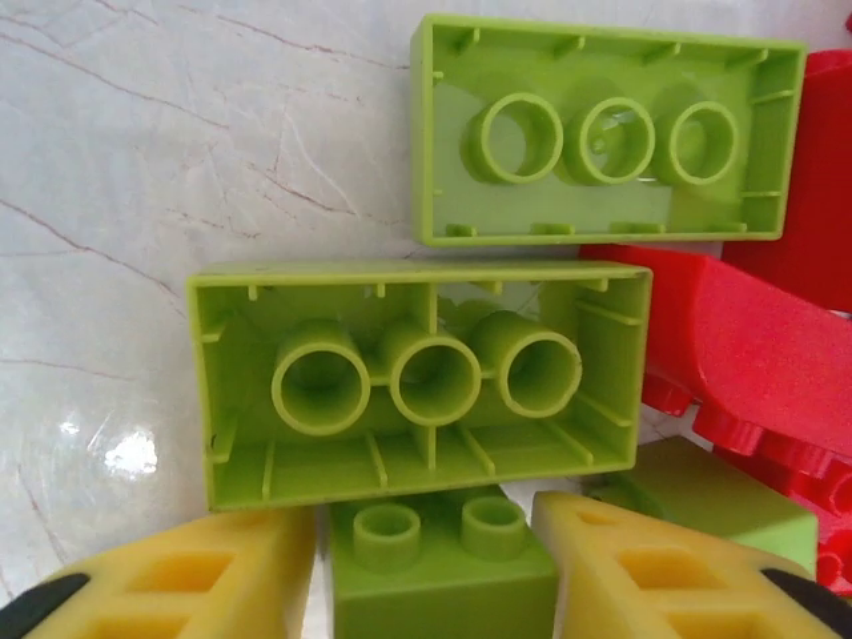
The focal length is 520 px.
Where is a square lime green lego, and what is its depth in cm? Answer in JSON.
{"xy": [439, 565], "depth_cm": 7.4}
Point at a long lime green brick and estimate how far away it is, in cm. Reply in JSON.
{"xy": [563, 133], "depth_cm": 8.3}
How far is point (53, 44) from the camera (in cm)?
7.4
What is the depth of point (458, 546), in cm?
7.6
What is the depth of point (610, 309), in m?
0.082
